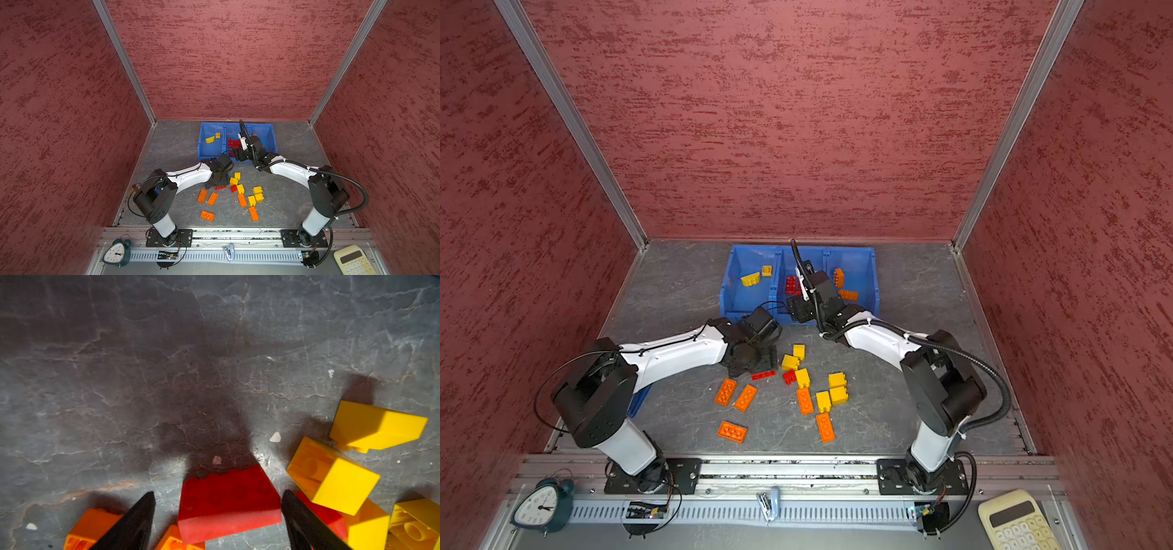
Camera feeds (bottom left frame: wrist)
- the yellow block at [333, 479] grip opening: 3.2 centimetres
- straight-line distance the yellow block at [333, 479] to the flat red brick at [228, 503]: 6.7 centimetres
- the yellow block at [333, 479] observed depth: 9.7 centimetres
